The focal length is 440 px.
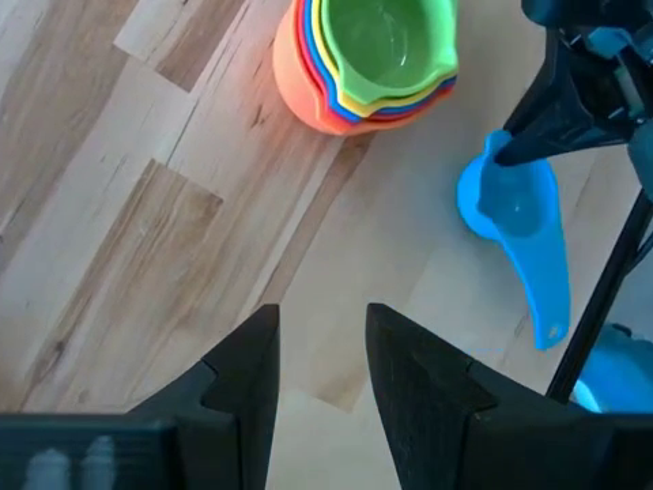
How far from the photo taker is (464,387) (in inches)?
2.65

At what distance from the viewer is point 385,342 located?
9.1cm

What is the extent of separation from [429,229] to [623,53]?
0.427ft

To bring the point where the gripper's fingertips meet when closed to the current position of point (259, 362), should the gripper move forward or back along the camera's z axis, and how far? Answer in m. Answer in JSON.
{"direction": "back", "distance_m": 0.038}

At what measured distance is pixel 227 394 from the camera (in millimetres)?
62

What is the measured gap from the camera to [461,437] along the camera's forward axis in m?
0.06

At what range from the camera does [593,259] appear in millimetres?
344

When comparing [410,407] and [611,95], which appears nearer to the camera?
[410,407]

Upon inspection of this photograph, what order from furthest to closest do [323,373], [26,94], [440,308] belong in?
[440,308] > [323,373] > [26,94]

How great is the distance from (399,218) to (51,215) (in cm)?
19.6

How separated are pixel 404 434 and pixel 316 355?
187mm

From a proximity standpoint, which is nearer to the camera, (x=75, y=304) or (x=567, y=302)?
(x=75, y=304)

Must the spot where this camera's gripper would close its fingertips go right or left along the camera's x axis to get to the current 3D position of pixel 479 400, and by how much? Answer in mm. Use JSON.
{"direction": "right", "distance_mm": 21}

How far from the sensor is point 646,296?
5.372ft

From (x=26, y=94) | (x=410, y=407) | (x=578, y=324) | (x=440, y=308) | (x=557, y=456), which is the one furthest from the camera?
(x=578, y=324)

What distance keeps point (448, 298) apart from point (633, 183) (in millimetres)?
182

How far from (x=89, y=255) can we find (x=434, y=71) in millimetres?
192

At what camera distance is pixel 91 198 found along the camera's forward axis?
21.5 cm

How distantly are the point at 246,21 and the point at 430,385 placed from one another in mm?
230

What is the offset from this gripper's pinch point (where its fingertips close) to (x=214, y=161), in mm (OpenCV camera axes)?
(-62, -66, 127)

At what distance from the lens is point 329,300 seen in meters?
0.27

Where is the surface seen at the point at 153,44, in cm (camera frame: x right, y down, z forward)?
(-9.0, -10.4, 22.1)

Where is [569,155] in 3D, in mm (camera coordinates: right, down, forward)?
(173, -64, 330)

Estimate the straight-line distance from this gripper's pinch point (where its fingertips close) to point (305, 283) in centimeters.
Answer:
15.1

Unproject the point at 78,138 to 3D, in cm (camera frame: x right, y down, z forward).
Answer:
(-12.5, -5.4, 21.1)

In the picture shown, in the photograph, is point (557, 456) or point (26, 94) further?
point (26, 94)

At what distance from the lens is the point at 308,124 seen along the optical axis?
24.6cm
